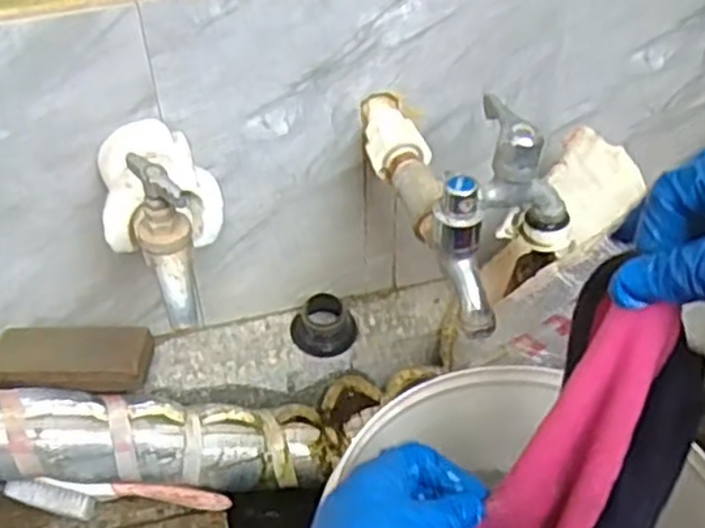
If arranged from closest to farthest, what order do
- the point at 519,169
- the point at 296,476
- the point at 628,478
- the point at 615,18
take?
the point at 628,478
the point at 519,169
the point at 615,18
the point at 296,476

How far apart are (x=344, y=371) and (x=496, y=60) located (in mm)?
288

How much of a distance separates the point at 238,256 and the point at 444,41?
23.3 cm

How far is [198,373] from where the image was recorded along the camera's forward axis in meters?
0.67

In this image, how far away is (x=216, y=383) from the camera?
2.210ft

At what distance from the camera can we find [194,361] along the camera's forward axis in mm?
680

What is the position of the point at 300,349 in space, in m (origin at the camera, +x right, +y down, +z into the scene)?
(-0.045, 0.073, 0.689)

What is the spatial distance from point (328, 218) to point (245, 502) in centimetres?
30.0

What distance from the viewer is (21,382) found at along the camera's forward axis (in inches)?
24.17

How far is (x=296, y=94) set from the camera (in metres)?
0.58

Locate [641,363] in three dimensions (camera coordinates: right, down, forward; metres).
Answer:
(0.127, 0.044, 0.366)

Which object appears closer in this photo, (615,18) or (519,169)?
(519,169)

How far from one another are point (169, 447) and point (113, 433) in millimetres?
46

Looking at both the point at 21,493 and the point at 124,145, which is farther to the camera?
the point at 21,493

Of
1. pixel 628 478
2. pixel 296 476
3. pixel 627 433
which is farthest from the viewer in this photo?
pixel 296 476

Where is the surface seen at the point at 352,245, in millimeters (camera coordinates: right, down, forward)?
(0, -16, 689)

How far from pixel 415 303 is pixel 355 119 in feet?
0.64

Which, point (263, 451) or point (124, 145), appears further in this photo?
point (263, 451)

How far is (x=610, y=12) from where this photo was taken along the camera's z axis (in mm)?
601

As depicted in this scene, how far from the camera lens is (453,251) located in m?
0.47

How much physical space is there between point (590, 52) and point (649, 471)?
1.062 ft

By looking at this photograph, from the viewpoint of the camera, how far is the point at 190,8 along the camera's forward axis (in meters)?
0.51

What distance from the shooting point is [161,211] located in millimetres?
453
